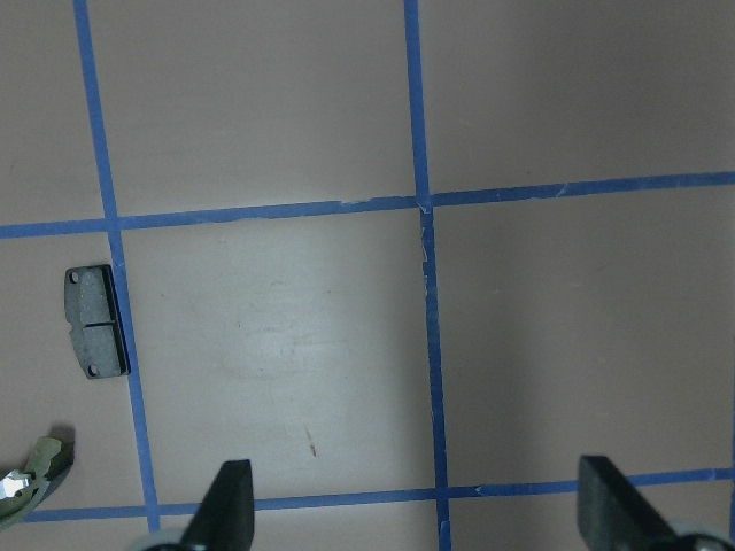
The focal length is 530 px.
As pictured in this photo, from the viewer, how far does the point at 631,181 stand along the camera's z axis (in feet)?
1.312

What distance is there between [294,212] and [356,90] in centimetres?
10.2

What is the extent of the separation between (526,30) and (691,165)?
160mm

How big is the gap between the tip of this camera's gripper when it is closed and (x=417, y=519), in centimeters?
31.7

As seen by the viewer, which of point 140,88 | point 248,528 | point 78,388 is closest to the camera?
point 248,528

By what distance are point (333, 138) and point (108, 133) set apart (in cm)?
17.0

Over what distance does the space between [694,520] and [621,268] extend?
0.734 feet

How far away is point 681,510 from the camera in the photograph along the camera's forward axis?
0.437 meters

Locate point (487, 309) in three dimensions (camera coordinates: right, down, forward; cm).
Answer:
(9.1, 2.5, 41.6)

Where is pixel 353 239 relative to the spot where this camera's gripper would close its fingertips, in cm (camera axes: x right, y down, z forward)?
(-2.6, -8.7, 24.9)

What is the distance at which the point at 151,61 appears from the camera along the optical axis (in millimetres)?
392

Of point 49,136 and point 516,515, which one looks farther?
point 516,515

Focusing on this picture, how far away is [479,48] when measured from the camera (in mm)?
388

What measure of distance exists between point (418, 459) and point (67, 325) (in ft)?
0.989

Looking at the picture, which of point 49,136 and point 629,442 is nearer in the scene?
point 49,136

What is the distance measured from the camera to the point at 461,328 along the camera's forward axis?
0.418m

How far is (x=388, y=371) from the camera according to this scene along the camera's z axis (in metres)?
0.424

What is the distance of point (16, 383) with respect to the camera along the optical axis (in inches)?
16.92

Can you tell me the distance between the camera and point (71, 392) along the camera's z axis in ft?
1.411

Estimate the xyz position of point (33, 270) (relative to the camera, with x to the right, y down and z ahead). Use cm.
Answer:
(-26.4, -0.6, 41.6)

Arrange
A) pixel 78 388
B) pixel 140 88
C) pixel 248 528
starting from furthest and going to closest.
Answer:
1. pixel 78 388
2. pixel 140 88
3. pixel 248 528

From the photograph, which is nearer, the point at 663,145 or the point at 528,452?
the point at 663,145

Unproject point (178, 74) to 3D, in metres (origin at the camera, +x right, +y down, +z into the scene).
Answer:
(-0.142, -0.151, 0.394)

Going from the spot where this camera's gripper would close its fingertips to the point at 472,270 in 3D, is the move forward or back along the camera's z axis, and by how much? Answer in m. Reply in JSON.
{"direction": "forward", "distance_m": 0.251}

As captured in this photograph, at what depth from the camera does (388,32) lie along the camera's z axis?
0.387 m

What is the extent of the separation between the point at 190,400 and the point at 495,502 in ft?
0.864

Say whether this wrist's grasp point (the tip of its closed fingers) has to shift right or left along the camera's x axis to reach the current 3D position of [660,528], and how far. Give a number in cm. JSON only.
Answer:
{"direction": "right", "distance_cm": 4.8}
